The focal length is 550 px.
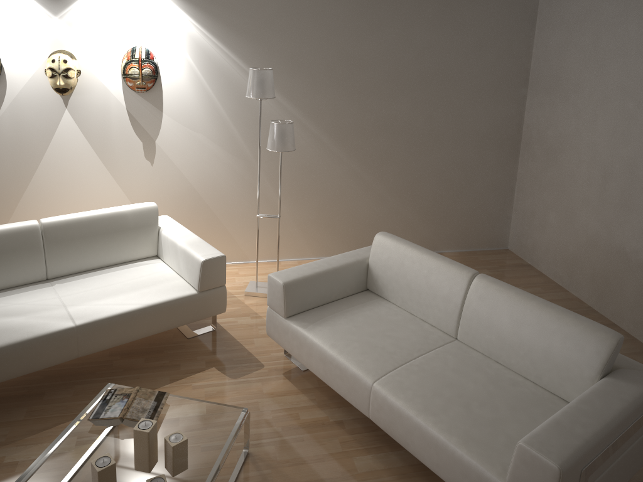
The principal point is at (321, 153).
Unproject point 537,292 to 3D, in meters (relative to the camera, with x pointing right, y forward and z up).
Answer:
(1.70, 4.34, -1.10)

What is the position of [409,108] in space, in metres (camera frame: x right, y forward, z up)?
(0.74, 4.67, 0.38)

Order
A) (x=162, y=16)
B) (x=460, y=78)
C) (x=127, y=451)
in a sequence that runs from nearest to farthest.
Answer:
1. (x=127, y=451)
2. (x=162, y=16)
3. (x=460, y=78)

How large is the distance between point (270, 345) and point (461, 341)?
1.23 m

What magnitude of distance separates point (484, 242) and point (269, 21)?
2820 millimetres

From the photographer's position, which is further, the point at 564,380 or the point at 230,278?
the point at 230,278

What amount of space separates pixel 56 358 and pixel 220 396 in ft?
2.83

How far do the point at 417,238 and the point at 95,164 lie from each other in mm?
2787

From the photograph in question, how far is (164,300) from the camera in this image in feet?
10.4

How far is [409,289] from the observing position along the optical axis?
3113mm

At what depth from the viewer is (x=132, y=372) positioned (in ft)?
10.2

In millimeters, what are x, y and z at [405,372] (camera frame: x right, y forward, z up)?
(391, 2566, -1025)

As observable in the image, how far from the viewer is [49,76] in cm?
388

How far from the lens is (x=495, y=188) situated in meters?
5.04

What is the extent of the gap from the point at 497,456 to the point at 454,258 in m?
2.90

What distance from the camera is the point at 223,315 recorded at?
377cm

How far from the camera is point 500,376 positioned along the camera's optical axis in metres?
2.56

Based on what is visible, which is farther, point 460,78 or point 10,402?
point 460,78

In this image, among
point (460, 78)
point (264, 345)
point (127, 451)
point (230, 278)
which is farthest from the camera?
point (460, 78)

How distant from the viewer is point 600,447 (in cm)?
196

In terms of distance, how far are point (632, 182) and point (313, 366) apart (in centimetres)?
251

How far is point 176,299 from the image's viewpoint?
3206mm

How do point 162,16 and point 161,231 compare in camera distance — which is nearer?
point 161,231
